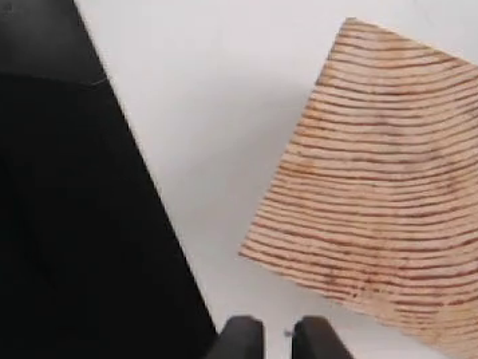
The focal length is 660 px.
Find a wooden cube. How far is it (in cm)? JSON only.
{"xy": [414, 206], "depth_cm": 18.5}
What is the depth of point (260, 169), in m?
0.275
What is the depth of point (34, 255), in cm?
43.1
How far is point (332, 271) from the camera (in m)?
0.184
